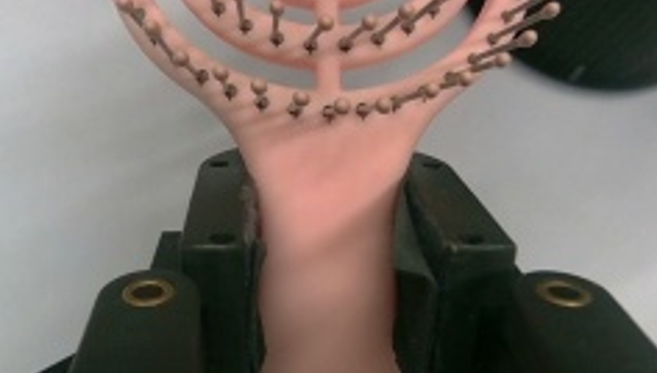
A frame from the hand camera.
Query: Is the hairbrush at (329, 18) less than 20 cm from the camera? (Y/N)
Result: Y
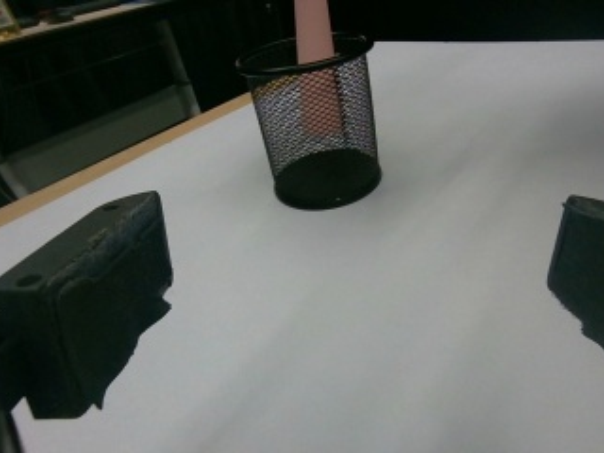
Query: Is pixel (212, 193) less than 24 cm from the camera? (Y/N)
Result: N
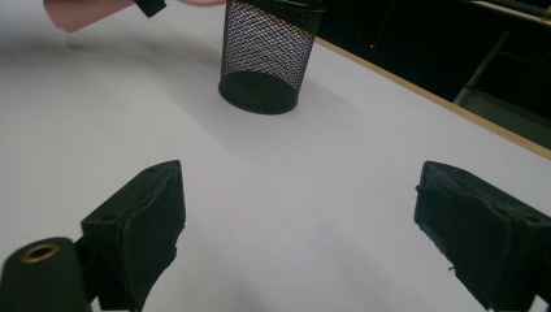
Query: Is pixel (334, 13) less than 300 cm from the camera? (Y/N)
Result: Y
